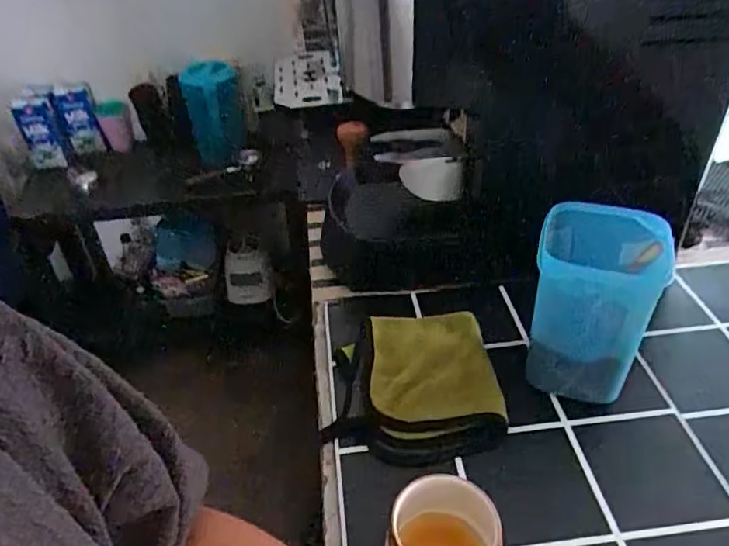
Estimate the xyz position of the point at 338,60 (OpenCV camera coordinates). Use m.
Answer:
(-0.046, -0.379, 1.002)

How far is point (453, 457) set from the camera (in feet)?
1.525

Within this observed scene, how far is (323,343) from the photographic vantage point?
599mm

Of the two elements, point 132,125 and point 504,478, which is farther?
point 132,125

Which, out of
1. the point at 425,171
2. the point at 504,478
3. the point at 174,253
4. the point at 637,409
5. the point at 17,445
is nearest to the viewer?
the point at 17,445

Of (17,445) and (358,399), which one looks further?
(358,399)

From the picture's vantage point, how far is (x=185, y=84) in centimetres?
160.4

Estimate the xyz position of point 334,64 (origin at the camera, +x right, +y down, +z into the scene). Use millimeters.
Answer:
(-55, -380, 1026)

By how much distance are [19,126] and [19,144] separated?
60mm

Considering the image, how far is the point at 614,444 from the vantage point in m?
0.471

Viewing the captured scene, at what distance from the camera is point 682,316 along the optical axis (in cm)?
58.2

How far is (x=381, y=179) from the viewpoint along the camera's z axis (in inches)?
25.38

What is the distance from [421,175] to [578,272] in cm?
22.6

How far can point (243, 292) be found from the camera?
6.157 feet

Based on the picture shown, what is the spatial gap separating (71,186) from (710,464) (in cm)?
176.5

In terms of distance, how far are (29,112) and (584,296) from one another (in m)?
1.676

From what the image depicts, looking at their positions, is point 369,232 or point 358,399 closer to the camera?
point 358,399

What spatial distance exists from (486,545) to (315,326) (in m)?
0.311

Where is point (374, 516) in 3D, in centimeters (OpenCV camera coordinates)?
(0.8, 18.6, 42.9)

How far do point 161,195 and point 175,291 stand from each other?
339mm

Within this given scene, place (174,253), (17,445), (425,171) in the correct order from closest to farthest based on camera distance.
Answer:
(17,445) → (425,171) → (174,253)

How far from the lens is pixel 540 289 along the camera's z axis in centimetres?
46.6

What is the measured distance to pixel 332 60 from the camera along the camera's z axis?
40.23 inches
